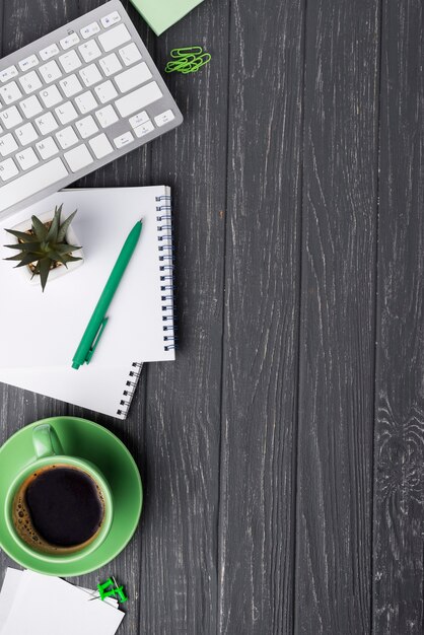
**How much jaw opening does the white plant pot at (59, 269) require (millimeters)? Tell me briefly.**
The white plant pot at (59, 269): about 53 mm.

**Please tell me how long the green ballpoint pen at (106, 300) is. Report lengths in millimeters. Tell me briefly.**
Best guess, 133 mm.

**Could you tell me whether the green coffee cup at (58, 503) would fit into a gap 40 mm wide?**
Nope

